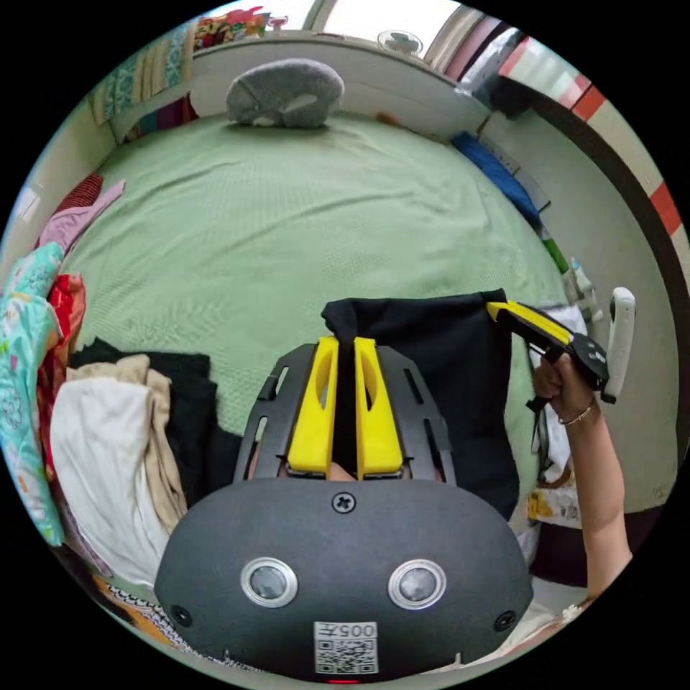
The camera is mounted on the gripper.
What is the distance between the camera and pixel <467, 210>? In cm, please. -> Approximately 48.3 cm.
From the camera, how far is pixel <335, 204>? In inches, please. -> It's roughly 13.4 in from the lens.
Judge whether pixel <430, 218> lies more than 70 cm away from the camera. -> No
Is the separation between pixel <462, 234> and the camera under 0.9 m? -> Yes
